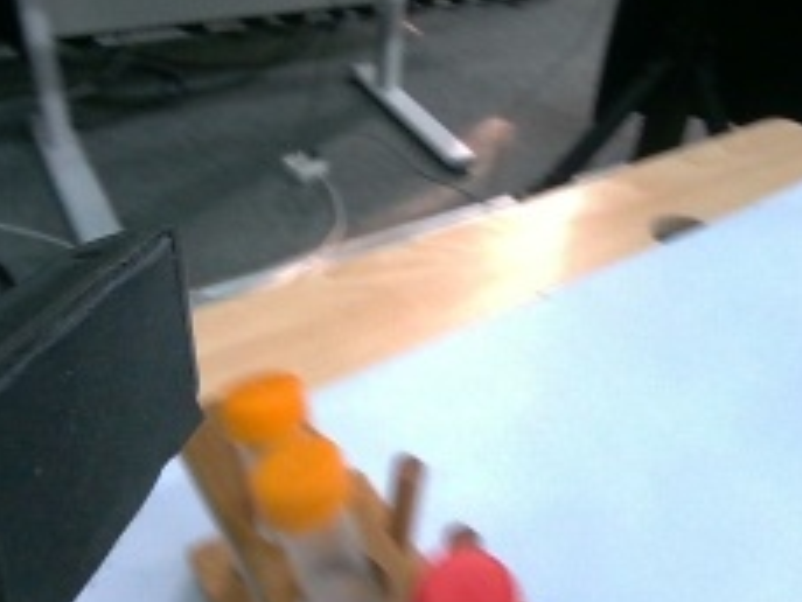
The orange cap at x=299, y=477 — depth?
6.5 inches.
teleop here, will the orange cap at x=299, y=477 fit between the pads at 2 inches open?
Yes.
